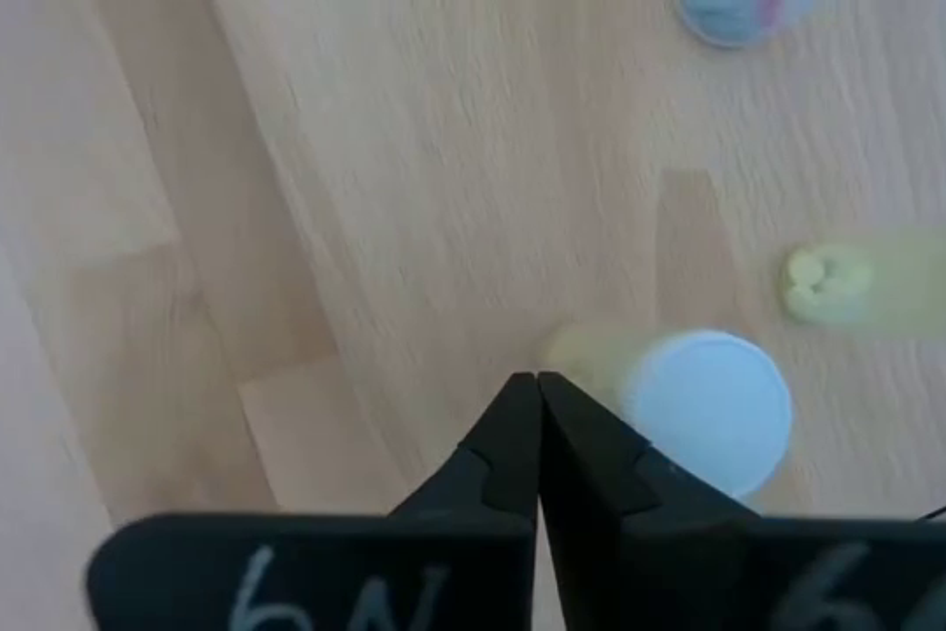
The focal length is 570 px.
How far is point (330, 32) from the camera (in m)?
0.134
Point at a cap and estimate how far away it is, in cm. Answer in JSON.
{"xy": [703, 397], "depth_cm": 8.8}
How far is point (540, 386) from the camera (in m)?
0.102
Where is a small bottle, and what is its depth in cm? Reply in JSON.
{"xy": [941, 283], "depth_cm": 11.0}
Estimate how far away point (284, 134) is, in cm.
13.3
